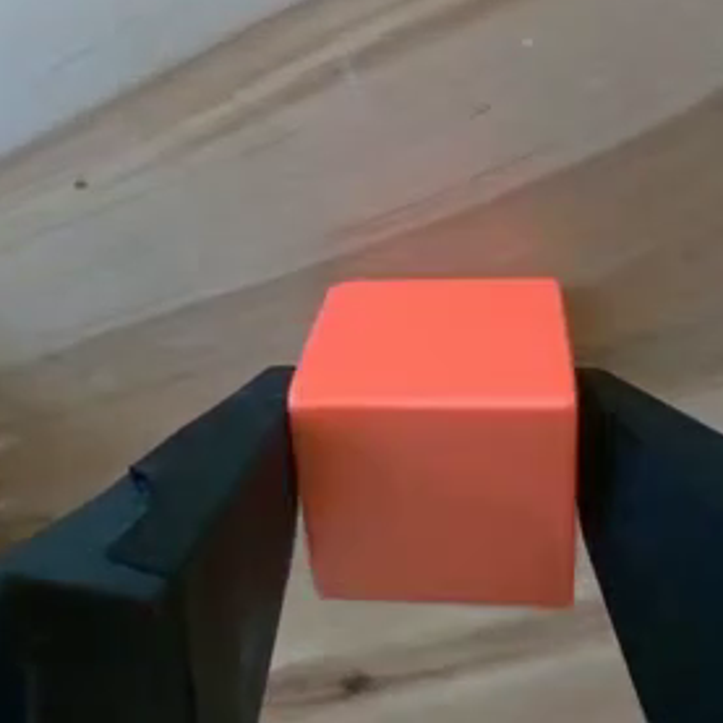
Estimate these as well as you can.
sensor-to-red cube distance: 89 mm
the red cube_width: 30 mm
